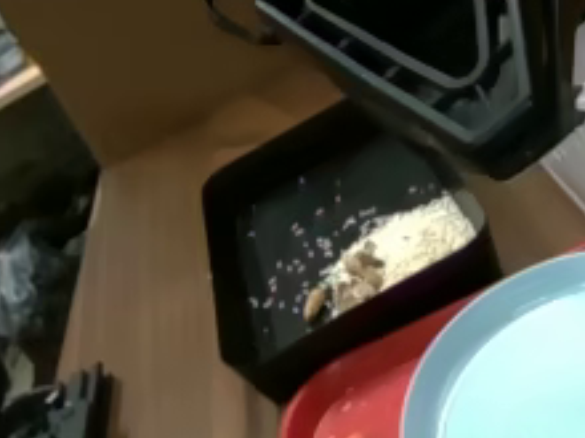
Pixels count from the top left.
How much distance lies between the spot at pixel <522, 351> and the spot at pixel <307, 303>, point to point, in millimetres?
Roughly 168mm.

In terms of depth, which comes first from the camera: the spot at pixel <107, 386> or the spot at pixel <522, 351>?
The spot at pixel <522, 351>.

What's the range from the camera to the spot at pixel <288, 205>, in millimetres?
Roughly 716mm.

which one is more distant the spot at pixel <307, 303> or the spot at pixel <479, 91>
The spot at pixel <307, 303>.

